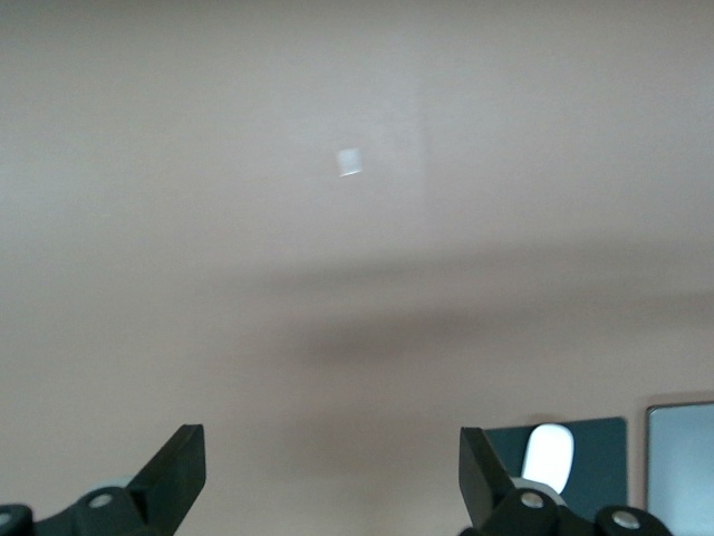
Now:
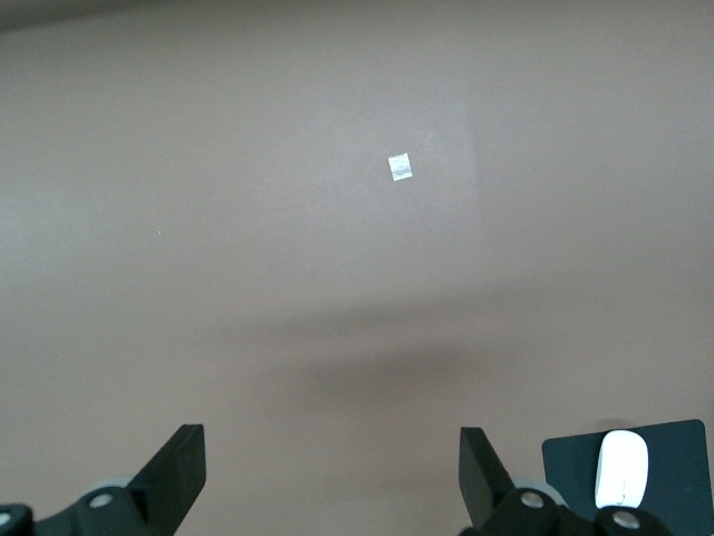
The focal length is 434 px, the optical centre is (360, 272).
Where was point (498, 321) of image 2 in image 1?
[439, 317]
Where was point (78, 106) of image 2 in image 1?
[20, 80]
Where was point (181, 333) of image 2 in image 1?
[130, 315]
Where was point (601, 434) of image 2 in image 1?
[532, 427]
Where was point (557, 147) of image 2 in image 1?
[506, 150]
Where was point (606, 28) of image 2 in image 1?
[561, 31]
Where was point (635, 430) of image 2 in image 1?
[564, 424]
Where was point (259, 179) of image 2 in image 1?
[208, 166]
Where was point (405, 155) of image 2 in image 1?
[355, 151]
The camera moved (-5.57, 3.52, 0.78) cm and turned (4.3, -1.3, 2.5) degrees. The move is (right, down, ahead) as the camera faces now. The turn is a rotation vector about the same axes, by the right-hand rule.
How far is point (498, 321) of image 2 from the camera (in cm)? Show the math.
Same point in image 1: (439, 317)
Lens distortion: small
With the camera's turn undone = (439, 317) rotated by (-4.3, 1.3, -2.5) degrees = (453, 347)
Disparity in x = 453 - 498 = -45 px
Pixels from centre = 453 - 360 = 93 px
Depth = (focal length * move right - pixels from centre * move ahead) / disparity = (434 * (-5.57) - 93 * 0.78) / (-45) = (-2417.38 - 72.54) / (-45) = -2489.92 / (-45) = 55.3 cm
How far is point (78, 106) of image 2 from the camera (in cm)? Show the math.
Same point in image 1: (20, 80)
Lens distortion: small
With the camera's turn undone = (20, 80) rotated by (-4.3, 1.3, -2.5) degrees = (38, 135)
Disparity in x = 38 - 78 = -40 px
Pixels from centre = 38 - 360 = -322 px
Depth = (focal length * move right - pixels from centre * move ahead) / disparity = (434 * (-5.57) - (-322) * 0.78) / (-40) = (-2417.38 - (-251.16)) / (-40) = -2166.22 / (-40) = 54.2 cm
